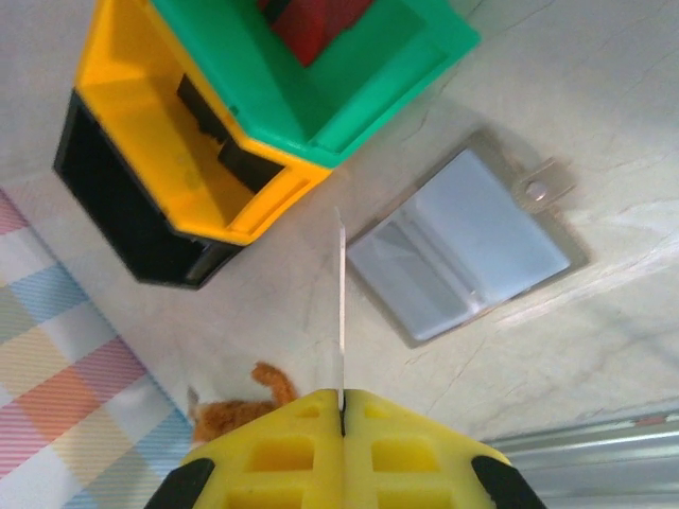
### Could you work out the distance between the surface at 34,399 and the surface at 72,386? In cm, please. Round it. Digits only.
5

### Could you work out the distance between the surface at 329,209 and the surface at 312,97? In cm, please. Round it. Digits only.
9

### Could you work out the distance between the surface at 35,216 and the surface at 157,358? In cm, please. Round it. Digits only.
32

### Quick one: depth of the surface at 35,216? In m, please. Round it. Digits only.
0.70

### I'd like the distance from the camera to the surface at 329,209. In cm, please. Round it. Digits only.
34

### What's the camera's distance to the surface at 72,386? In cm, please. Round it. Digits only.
69

